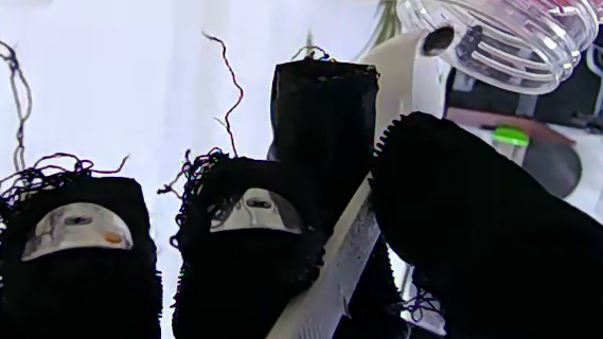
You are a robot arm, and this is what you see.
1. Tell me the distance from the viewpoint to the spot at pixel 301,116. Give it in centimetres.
10.8 centimetres
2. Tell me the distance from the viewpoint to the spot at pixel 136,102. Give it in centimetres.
58.7 centimetres
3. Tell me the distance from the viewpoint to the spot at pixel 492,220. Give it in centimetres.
8.1 centimetres
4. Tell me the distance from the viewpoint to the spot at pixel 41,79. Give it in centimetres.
48.8 centimetres
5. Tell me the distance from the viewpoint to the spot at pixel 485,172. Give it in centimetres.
8.9 centimetres
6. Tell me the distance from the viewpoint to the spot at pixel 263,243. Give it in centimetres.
7.9 centimetres
